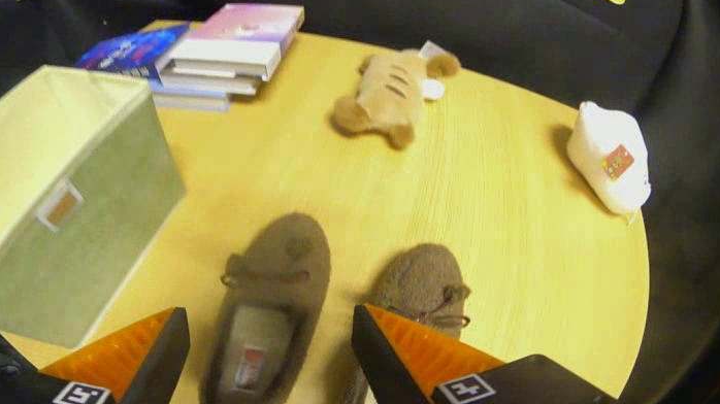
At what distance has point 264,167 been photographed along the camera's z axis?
0.410 m

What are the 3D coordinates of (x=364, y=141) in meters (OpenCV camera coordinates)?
(0.008, -0.093, 0.454)

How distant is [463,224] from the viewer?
0.392 meters

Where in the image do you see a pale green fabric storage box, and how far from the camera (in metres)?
[46,196], 0.162 metres

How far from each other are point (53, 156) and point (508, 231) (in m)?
0.599

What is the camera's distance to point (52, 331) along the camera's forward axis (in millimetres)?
195

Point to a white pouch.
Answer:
(609, 154)

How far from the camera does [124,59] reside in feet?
1.392

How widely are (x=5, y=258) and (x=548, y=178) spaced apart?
2.057ft

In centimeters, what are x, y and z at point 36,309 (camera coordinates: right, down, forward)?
(-25.8, 11.6, 17.2)

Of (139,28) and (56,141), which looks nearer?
(56,141)

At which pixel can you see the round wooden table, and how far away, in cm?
(511, 206), 41.9 cm

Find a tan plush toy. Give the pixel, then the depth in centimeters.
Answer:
(387, 92), 43.5 centimeters

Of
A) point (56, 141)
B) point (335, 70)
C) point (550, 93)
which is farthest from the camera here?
point (550, 93)

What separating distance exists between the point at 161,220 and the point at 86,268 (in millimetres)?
120

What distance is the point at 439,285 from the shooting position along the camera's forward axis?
278 mm

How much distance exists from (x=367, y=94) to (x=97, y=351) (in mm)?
432

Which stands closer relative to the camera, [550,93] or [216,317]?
[216,317]

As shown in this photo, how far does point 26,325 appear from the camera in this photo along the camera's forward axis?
160 millimetres

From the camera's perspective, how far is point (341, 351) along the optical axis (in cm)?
28.6

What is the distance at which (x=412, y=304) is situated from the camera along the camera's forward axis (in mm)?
264
